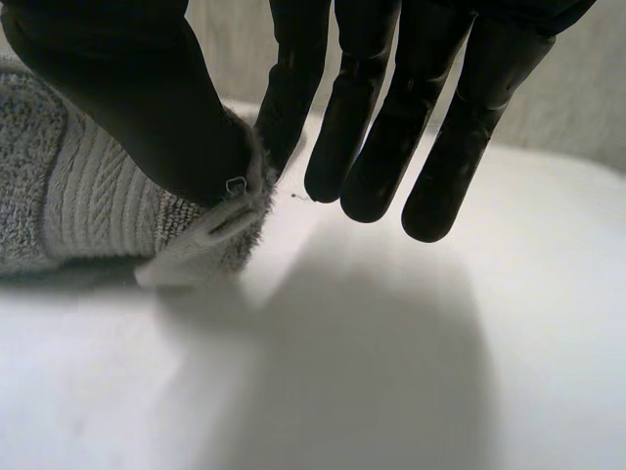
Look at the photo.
How far off is the spot at column 255, row 39 from whoever took this picture?
[A] 615 millimetres
[B] 4522 millimetres
[C] 2325 millimetres
[D] 1196 millimetres
A
is the spot at column 583, row 55 closer than 250 millimetres to the camera
[A] No
[B] Yes
A
Estimate how far from the lens the spot at column 528, row 155 is.
[A] 260 millimetres
[B] 565 millimetres
B
which of the spot at column 217, row 85 and the spot at column 572, row 108 does the camera see from farther away
[A] the spot at column 217, row 85
[B] the spot at column 572, row 108
A
From this vantage point, how far off is the spot at column 497, row 132?
[A] 1203 millimetres
[B] 594 millimetres
[C] 294 millimetres
[D] 2435 millimetres
B
